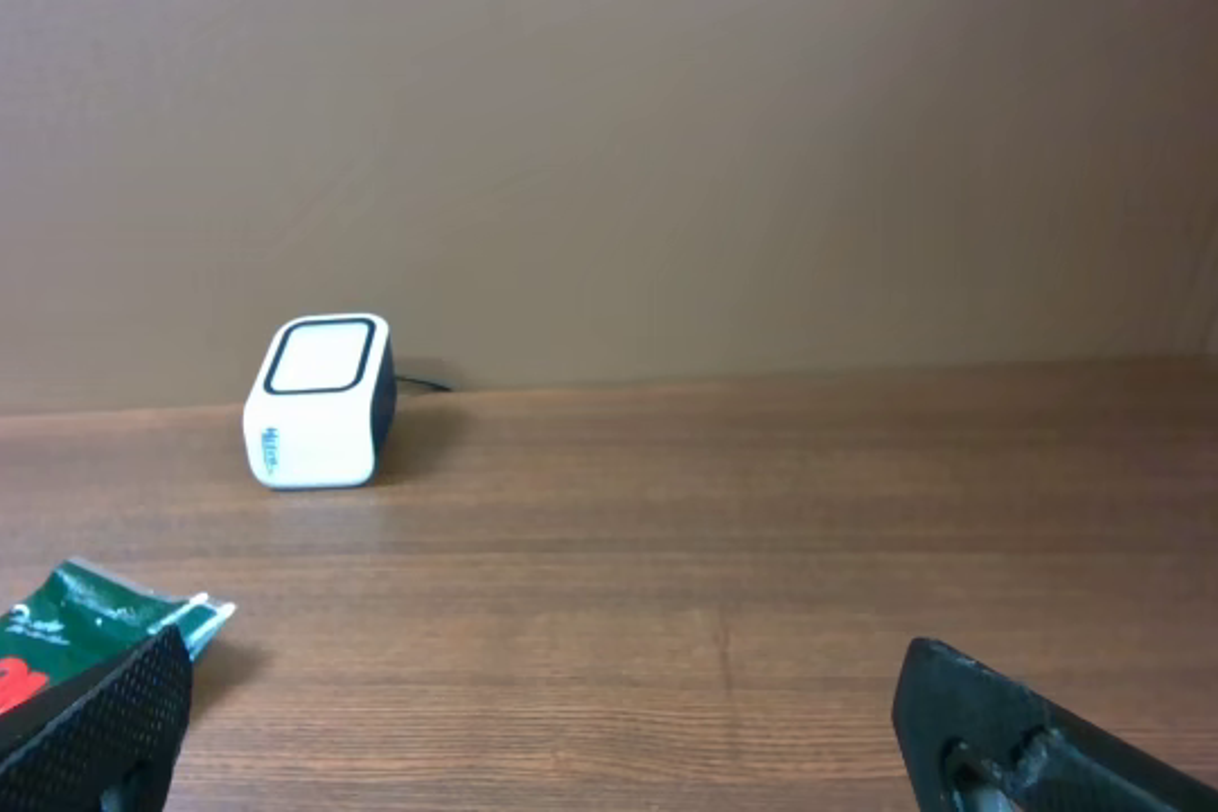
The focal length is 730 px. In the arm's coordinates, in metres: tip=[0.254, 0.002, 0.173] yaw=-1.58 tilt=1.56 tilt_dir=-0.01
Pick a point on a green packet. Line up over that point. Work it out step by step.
Green packet: pixel (86, 616)
Spot straight below the gripper: below the picture
Offset right in the picture ≈ -0.247 m
Offset up in the picture ≈ 0.218 m
Picture right, in the arm's axes = (cos(yaw), sin(yaw)) = (cos(-1.58), sin(-1.58)) = (-0.009, -1.000)
Picture up, in the arm's axes = (-sin(yaw), cos(yaw)) = (1.000, -0.009)
Move = offset right × picture right + offset up × picture up = -0.247 × (-0.009, -1.000) + 0.218 × (1.000, -0.009) = (0.220, 0.245) m
New position = tip + move = (0.254, 0.002) + (0.220, 0.245) = (0.474, 0.247) m
Distance to move = √(0.220² + 0.245²) = 0.329 m
Lined up to begin with (within 0.02 m)? 0.329 ≥ 0.02, so no
